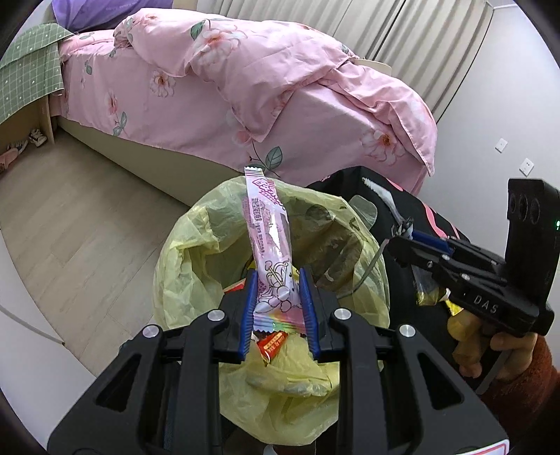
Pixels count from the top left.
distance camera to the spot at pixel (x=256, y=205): 5.2 inches
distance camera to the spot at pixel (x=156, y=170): 27.1 inches
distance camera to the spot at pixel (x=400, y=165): 17.0 inches
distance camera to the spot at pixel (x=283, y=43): 13.4 inches
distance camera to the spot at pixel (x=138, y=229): 26.1 inches
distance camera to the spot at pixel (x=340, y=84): 15.8 inches
